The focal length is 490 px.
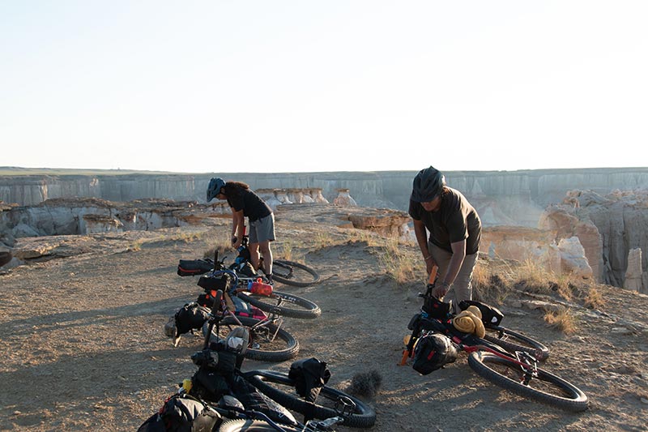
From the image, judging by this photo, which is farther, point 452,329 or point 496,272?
point 496,272

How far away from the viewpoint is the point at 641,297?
7113 mm

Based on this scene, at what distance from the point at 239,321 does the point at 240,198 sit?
6.96 ft

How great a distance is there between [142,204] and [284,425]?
4117 centimetres

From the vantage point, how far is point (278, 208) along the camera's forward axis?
3048cm

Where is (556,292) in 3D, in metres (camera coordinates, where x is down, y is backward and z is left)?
(1.06, -6.74, -3.21)

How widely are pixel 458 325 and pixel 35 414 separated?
348 centimetres

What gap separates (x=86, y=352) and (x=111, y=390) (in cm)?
121

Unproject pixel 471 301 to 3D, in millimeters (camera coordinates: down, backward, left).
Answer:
(826, -4684, -1422)

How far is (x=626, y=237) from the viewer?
28203 mm

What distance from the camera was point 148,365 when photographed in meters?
4.62

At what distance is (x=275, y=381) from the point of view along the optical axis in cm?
346

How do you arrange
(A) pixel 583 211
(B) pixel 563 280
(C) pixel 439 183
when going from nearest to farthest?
(C) pixel 439 183, (B) pixel 563 280, (A) pixel 583 211

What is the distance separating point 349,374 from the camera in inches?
173

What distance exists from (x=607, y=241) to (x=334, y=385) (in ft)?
95.1

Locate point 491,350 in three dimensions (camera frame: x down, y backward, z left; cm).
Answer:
(119, -431, -148)

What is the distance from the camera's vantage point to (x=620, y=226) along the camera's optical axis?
28.3 metres

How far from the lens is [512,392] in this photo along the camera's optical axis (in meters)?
3.86

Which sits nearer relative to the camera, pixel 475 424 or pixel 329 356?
pixel 475 424

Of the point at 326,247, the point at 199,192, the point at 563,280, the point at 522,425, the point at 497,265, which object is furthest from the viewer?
the point at 199,192

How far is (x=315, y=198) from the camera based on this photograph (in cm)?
4522

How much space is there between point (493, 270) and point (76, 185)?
7682 centimetres

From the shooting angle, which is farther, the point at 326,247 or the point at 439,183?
the point at 326,247
